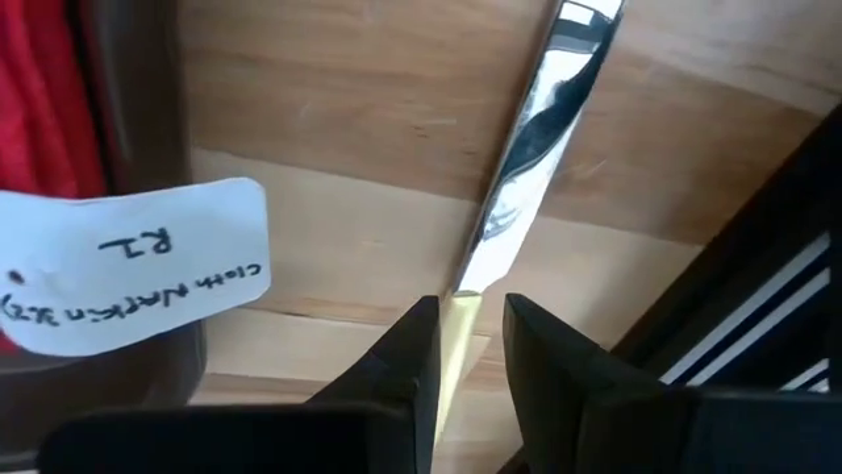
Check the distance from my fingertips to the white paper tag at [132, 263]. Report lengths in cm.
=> 7.3
